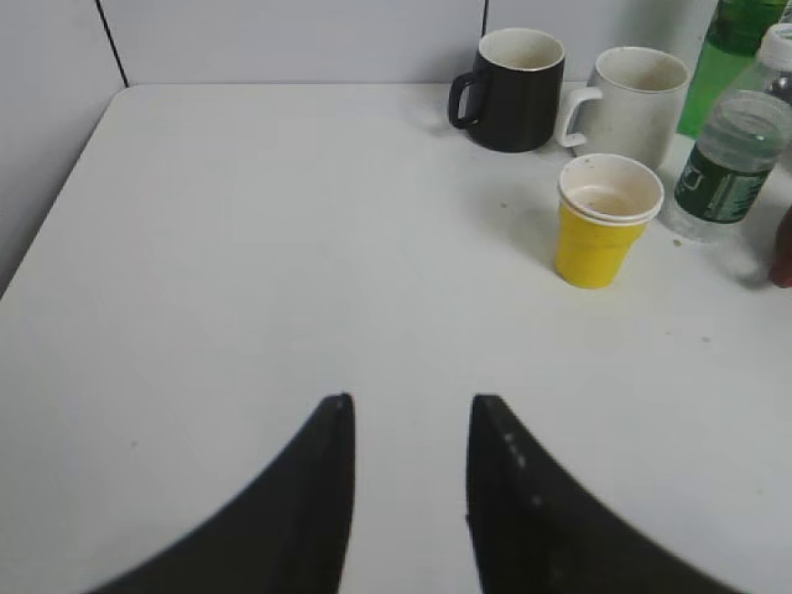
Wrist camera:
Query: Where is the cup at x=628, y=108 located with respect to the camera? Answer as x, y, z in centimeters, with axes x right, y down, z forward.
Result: (20.0, -14.5, 52.9)
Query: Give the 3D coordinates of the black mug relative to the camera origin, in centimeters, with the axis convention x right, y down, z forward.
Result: (10.7, -17.7, 55.0)
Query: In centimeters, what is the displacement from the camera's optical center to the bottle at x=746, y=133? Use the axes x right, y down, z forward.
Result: (25.4, -10.4, 44.6)
